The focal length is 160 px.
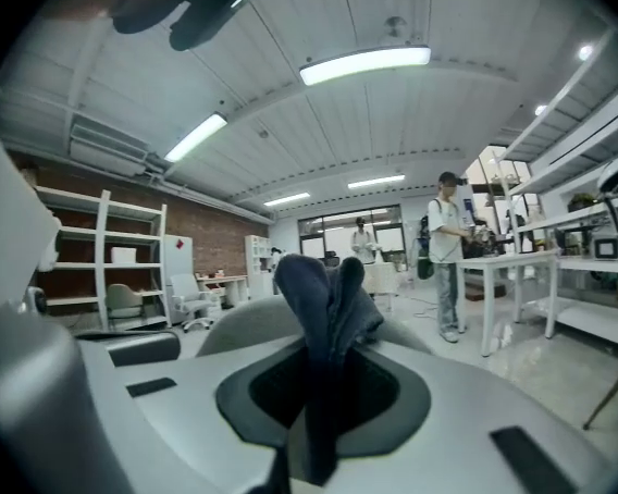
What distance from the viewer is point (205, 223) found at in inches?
147.20

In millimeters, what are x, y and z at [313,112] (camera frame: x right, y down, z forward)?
(26, -1866, 1929)

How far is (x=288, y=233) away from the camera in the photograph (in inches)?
219.44

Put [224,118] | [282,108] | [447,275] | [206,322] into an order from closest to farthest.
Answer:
[447,275] < [224,118] < [282,108] < [206,322]

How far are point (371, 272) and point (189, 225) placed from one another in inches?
152.43

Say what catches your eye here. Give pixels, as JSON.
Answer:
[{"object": "cloth", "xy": [325, 308]}]

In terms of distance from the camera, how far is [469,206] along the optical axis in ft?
11.550

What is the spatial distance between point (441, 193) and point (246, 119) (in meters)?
2.403

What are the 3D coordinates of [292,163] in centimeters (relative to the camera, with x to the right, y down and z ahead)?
(-36.3, -168.9, 315.7)

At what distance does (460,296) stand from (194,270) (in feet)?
15.202

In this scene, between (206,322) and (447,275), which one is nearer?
(447,275)

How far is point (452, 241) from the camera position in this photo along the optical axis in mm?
1284

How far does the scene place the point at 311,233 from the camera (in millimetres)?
5295

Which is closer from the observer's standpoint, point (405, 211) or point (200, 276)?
point (200, 276)

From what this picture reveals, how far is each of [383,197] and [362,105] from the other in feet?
10.640

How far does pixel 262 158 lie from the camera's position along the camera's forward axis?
9.508ft

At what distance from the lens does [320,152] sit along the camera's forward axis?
112.33 inches

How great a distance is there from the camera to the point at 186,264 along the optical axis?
103.33 inches
